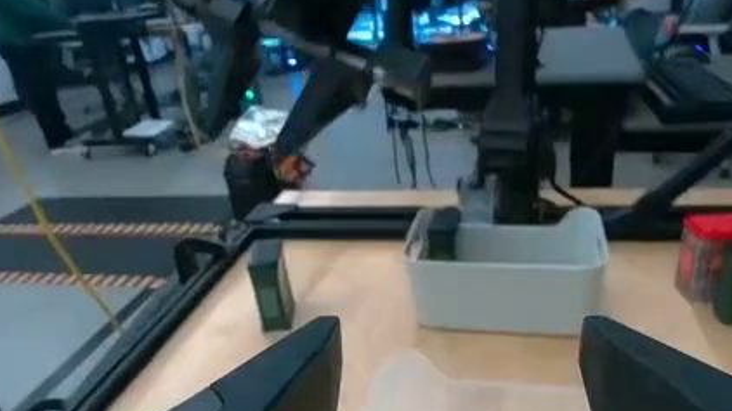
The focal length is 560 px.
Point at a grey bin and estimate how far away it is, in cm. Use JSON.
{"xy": [519, 287], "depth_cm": 52.3}
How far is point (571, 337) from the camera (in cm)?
54.5
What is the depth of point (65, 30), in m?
3.984
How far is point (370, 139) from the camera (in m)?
3.881
